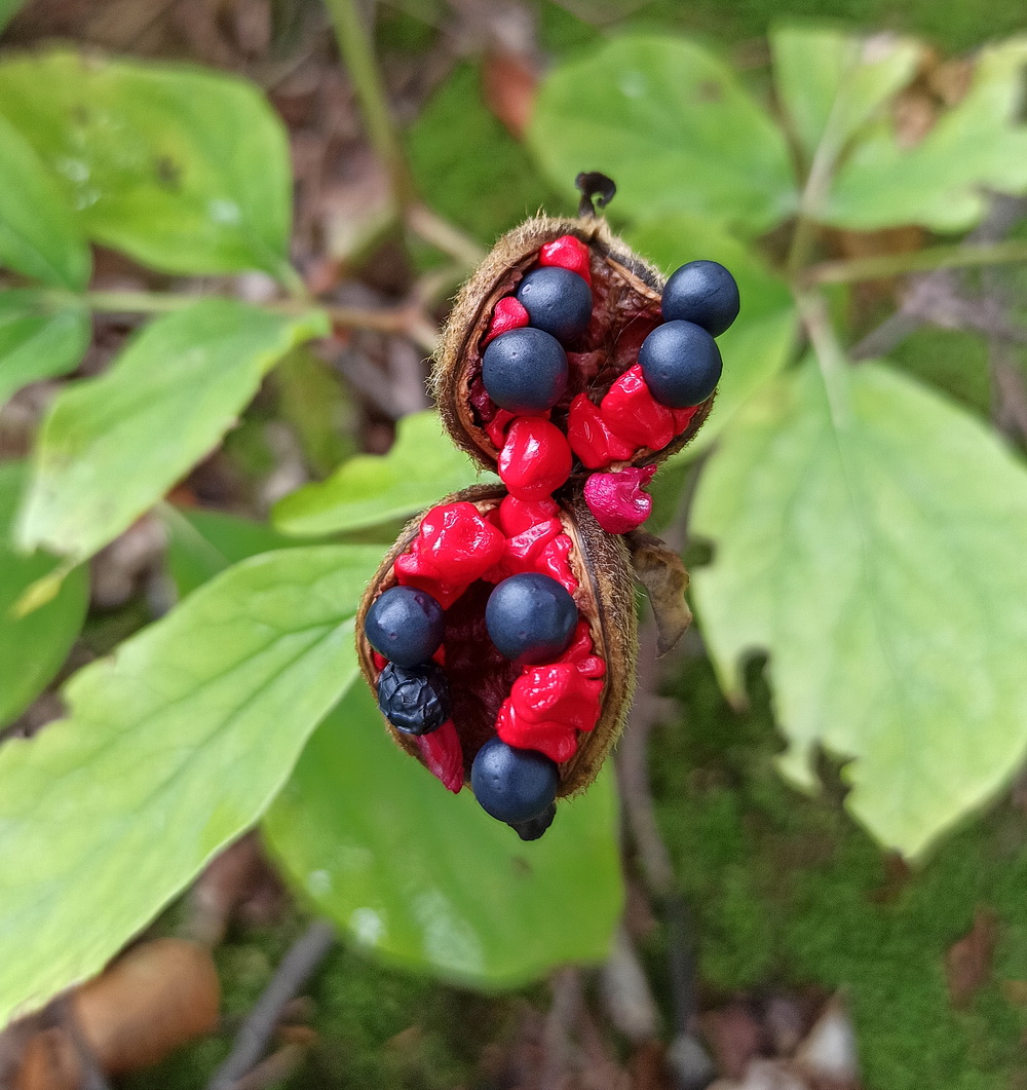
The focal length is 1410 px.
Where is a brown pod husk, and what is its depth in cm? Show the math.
Position in the image: (500, 673)
Edge pixels: (360, 662), (635, 625)
Span in pixels = √((635 − 360)² + (662 − 625)²) = 277 px
True span ≈ 2.4 cm
Depth = focal length × true span / span in pixels = 1410 × 2.4 / 277 = 12.2 cm
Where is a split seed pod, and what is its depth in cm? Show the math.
Position in the image: (542, 519)
Edge pixels: (483, 802), (608, 181)
Span in pixels = √((608 − 483)² + (802 − 181)²) = 633 px
True span ≈ 5.4 cm
Depth = focal length × true span / span in pixels = 1410 × 5.4 / 633 = 12.0 cm
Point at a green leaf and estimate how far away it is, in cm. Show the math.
Position in the image: (440, 861)
Edge pixels: (280, 796), (610, 933)
Span in pixels = √((610 − 280)² + (933 − 796)²) = 357 px
True span ≈ 4.4 cm
Depth = focal length × true span / span in pixels = 1410 × 4.4 / 357 = 17.4 cm
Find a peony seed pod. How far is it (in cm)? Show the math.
Position in the image: (470, 659)
Edge pixels: (473, 488), (562, 796)
Span in pixels = √((562 − 473)² + (796 − 488)²) = 321 px
True span ≈ 2.7 cm
Depth = focal length × true span / span in pixels = 1410 × 2.7 / 321 = 11.9 cm
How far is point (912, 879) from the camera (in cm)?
20.1
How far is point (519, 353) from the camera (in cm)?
11.4
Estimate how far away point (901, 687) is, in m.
0.172
